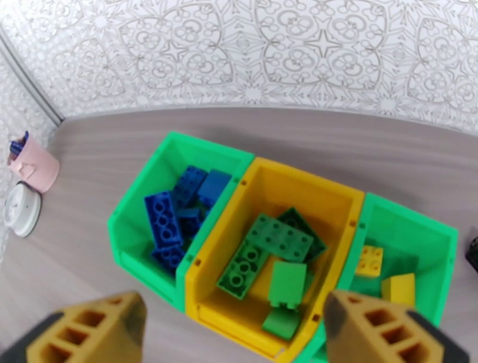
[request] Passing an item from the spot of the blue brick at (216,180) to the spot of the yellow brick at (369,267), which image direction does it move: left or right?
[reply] Right.
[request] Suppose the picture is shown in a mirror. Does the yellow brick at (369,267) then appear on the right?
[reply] No.
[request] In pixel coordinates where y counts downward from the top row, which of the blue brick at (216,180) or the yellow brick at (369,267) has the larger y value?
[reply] The yellow brick.
